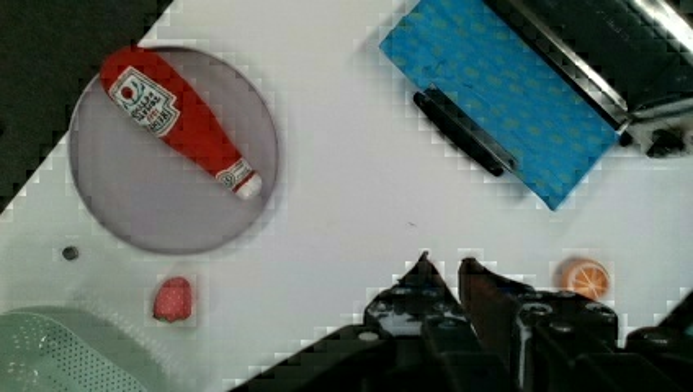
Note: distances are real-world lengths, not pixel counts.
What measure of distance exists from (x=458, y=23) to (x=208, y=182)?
1.047 feet

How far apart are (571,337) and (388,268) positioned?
0.452m

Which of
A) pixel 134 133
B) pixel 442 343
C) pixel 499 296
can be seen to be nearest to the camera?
pixel 442 343

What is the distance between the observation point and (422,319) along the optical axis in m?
0.116

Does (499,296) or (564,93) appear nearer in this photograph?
(499,296)

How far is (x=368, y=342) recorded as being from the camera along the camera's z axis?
10.4 centimetres

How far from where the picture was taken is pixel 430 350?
0.099 metres

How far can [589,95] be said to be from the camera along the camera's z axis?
0.537 m

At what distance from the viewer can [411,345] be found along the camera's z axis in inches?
4.36

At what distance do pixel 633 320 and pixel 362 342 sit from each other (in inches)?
22.90

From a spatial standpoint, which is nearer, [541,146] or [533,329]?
[533,329]

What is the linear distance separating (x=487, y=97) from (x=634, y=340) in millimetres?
460

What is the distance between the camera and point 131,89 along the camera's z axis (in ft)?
1.590

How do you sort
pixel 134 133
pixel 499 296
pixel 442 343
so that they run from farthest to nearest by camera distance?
pixel 134 133
pixel 499 296
pixel 442 343

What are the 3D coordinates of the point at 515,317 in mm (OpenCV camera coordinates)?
(41, 32, 128)

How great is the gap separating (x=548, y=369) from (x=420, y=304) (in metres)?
0.033

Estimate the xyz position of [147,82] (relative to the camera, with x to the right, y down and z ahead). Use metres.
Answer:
(-0.199, -0.104, 0.488)

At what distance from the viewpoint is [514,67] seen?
0.543 meters

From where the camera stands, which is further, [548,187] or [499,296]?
[548,187]

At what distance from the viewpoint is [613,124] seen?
0.544 metres

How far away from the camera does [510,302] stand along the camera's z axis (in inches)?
5.35

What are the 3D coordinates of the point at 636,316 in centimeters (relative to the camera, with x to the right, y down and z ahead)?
(32.2, 14.3, 57.7)

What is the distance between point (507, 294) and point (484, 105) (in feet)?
1.404
